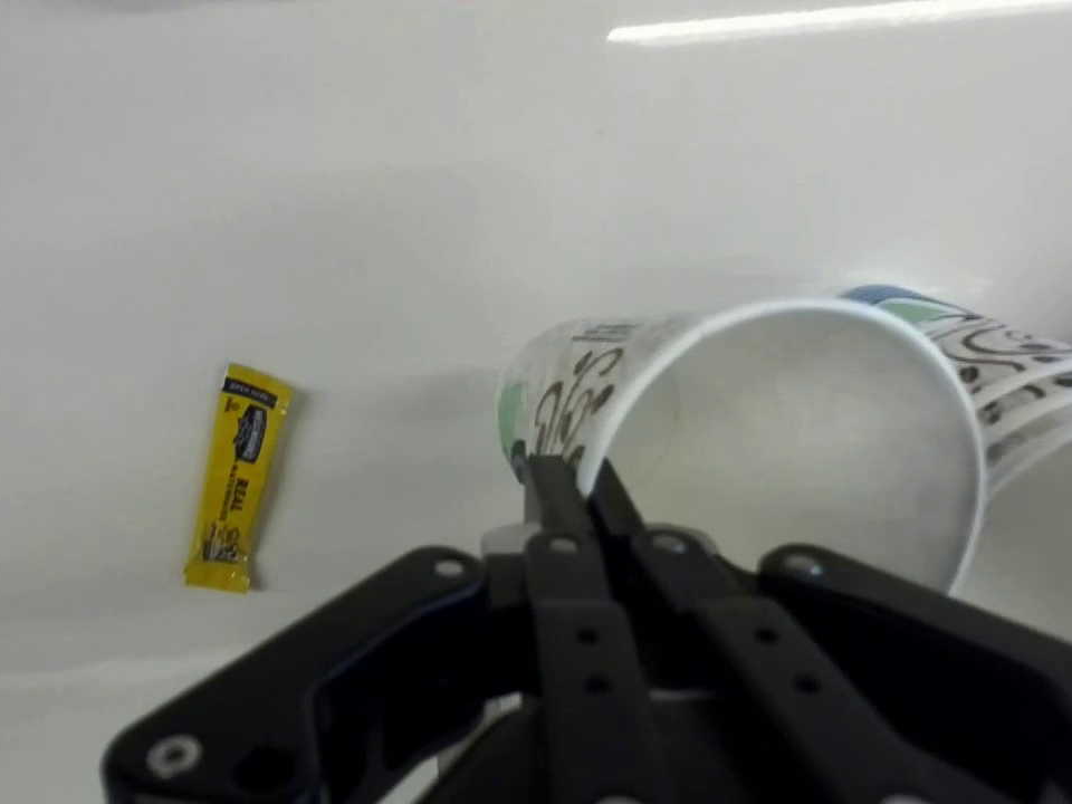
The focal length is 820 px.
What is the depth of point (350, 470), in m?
0.34
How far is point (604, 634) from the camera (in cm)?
9.8
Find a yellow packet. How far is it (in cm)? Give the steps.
Location: (236, 480)
Endpoints: (205, 473), (269, 487)
Span in pixels = √((269 − 205)² + (487 − 473)²) = 66 px
Actual span ≈ 2.7 cm
Distance from the camera = focal length × actual span / span in pixels = 820 × 2.7 / 66 = 33.5 cm
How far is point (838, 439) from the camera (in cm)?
19.3
